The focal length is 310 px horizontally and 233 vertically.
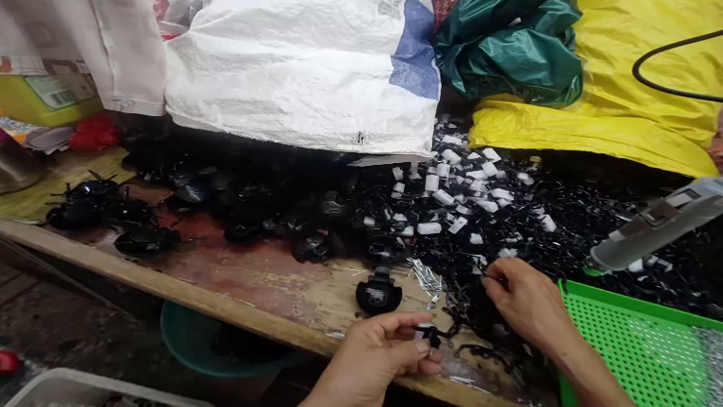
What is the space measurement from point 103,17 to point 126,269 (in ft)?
1.20

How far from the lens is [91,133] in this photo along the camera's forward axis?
493 millimetres

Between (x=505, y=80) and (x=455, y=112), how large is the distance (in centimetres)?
17.2

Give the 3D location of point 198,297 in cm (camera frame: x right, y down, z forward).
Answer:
(-17.3, 12.6, 38.1)

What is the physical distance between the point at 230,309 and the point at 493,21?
617 millimetres

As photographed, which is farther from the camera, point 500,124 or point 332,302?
point 500,124

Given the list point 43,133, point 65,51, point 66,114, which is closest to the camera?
point 65,51

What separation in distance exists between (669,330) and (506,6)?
58.0 centimetres

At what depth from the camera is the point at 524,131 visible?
0.45 metres

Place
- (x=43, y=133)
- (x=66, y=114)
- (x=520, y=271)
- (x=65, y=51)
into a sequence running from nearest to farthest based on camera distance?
(x=520, y=271), (x=65, y=51), (x=66, y=114), (x=43, y=133)

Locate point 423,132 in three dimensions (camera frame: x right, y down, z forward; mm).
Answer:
(85, -126, 397)

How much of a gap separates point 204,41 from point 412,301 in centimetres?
50.2

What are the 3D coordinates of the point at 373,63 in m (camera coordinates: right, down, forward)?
(0.017, -0.255, 0.385)

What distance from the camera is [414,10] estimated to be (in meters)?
0.41

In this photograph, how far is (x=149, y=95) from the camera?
0.38m

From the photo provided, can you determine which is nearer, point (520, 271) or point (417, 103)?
point (520, 271)

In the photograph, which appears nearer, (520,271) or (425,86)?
(520,271)

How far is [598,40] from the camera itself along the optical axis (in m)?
0.42

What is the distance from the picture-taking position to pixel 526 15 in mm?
412

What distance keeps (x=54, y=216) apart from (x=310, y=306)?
1.085 feet

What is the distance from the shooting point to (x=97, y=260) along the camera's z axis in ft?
1.31

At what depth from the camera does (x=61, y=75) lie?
1.190 feet

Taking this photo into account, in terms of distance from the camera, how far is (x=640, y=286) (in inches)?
16.04
